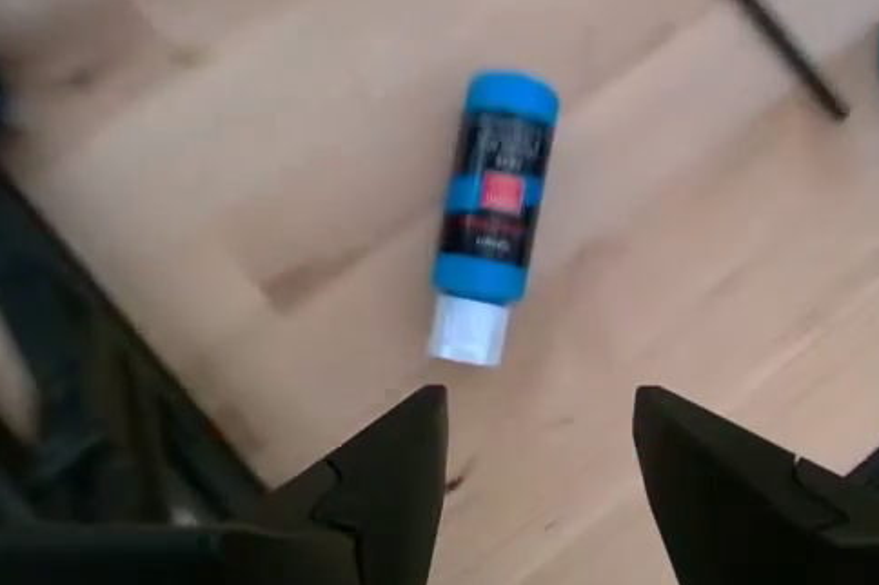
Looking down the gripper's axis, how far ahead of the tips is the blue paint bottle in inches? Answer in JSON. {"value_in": 3.8}
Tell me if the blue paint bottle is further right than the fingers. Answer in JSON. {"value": false}
